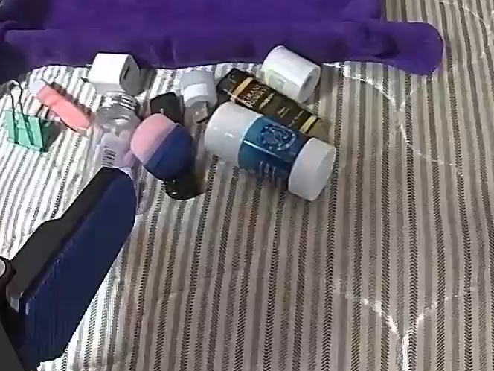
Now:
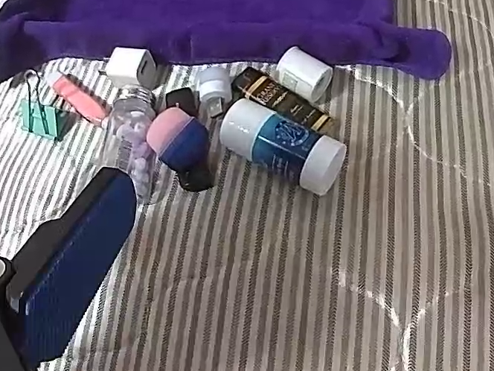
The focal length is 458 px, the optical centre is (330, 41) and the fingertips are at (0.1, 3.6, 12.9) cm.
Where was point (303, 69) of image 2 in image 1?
[289, 69]
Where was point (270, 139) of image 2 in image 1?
[256, 144]
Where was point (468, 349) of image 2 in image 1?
[469, 355]
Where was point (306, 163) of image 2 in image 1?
[294, 168]
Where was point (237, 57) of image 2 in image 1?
[222, 59]
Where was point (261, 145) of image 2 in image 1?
[247, 150]
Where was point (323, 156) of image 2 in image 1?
[311, 160]
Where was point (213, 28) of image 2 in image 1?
[197, 30]
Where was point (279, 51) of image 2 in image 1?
[264, 51]
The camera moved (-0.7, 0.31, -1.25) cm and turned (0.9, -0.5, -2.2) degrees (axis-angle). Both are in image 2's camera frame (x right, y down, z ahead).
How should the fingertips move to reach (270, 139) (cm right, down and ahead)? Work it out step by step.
In image 1: (256, 144)
Lens distortion: too large to triangulate
Depth ≈ 27.2 cm
Right of the camera ≈ -3.7 cm
Down from the camera ≈ 6.0 cm
From the fingertips = (right, down, depth) - fingertips = (-3.7, 6.0, 27.2) - (0.1, 3.6, 12.9) = (-3.8, 2.4, 14.3) cm
If I closed now, would that point be between the fingertips? no
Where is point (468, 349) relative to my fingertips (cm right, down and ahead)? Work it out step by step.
In image 1: (469, 355)
Lens distortion: too large to triangulate
Depth ≈ 21.2 cm
Right of the camera ≈ 7.9 cm
Down from the camera ≈ 17.8 cm
From the fingertips = (right, down, depth) - fingertips = (7.9, 17.8, 21.2) - (0.1, 3.6, 12.9) = (7.8, 14.2, 8.3) cm
If I closed now, would that point be between the fingertips? no
